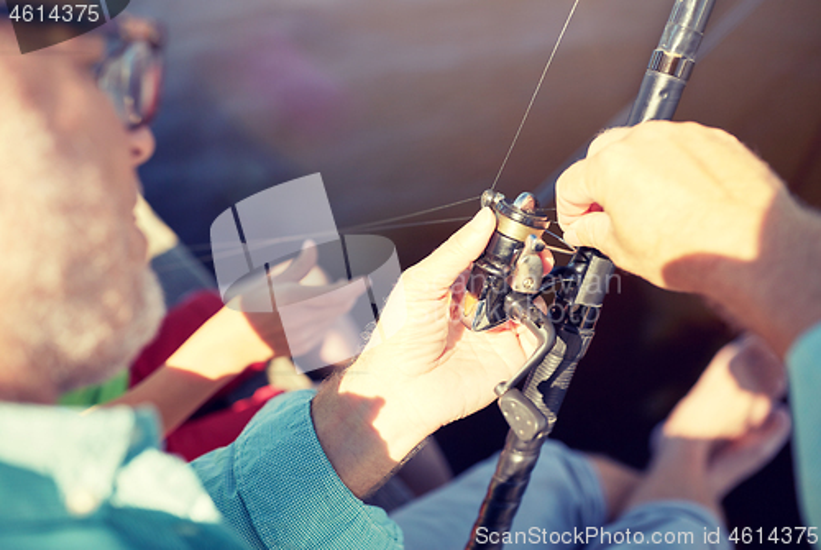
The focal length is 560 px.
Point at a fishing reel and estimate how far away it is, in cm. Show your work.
Position in the image: (514, 302)
Edges: (521, 194), (547, 434)
Size in the image = √((547 − 521)² + (434 − 194)²) = 241 px
Actual size ≈ 11.9 cm
Distance from the camera = focal length × actual size ÷ size in the image = 560 × 11.9 ÷ 241 = 27.7 cm
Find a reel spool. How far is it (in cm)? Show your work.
Position in the image: (506, 260)
Edges: (480, 330), (531, 194)
Size in the image = √((531 − 480)² + (330 − 194)²) = 145 px
Actual size ≈ 6.9 cm
Distance from the camera = focal length × actual size ÷ size in the image = 560 × 6.9 ÷ 145 = 26.6 cm
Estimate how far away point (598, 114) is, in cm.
40.3
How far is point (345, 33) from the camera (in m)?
0.363
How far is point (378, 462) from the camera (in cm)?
29.6
